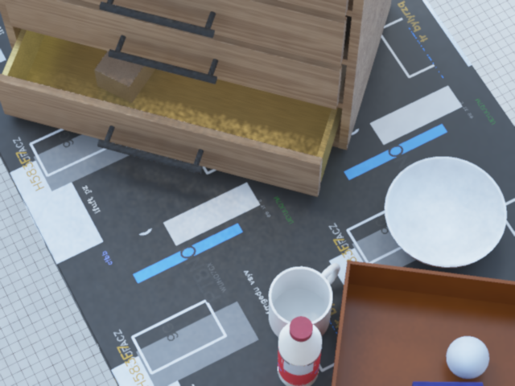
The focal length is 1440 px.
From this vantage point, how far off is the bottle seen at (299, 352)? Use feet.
6.0 feet.
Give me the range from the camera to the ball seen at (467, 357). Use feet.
6.2 feet.
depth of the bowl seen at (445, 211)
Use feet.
6.7 feet.
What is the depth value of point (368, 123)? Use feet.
7.0 feet.
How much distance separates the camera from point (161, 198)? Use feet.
6.8 feet.
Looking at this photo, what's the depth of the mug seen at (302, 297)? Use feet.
6.6 feet.
